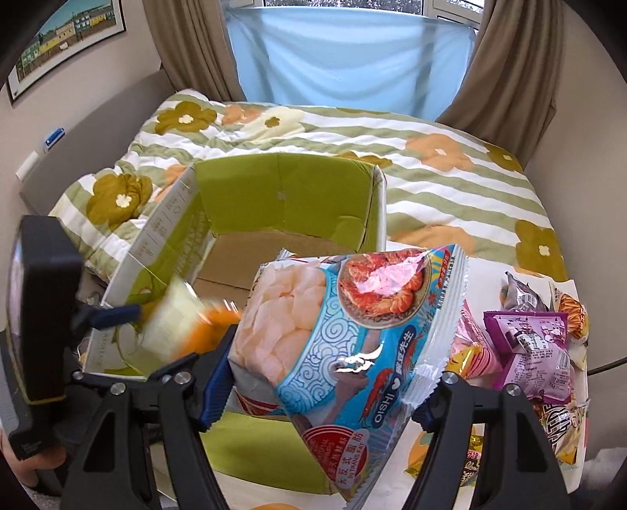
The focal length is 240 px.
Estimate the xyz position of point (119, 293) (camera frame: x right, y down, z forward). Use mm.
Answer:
(-209, 29, 196)

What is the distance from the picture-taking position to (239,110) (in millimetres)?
980

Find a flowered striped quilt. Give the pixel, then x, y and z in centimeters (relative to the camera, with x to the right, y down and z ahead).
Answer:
(431,165), at (42.2, -36.2, 73.0)

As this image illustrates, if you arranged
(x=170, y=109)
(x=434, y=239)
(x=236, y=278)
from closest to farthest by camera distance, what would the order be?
(x=236, y=278) → (x=434, y=239) → (x=170, y=109)

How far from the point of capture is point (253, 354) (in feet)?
0.26

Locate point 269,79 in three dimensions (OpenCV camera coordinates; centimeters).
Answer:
(-25.9, -110.2, 108.4)

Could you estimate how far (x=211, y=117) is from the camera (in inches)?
35.56

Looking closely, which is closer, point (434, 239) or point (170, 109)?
point (434, 239)

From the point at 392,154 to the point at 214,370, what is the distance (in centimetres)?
87.5

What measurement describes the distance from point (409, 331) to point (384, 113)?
3.735 ft

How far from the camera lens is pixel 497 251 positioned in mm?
539

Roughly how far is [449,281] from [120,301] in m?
0.29

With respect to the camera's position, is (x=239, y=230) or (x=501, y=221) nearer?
(x=239, y=230)

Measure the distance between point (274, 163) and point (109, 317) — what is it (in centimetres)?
25.9

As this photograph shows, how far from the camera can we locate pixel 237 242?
1.145ft

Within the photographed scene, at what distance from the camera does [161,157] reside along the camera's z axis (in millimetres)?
741

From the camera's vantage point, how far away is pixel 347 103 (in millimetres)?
1148

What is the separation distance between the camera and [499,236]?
1.843 feet

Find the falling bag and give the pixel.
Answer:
(176, 326)
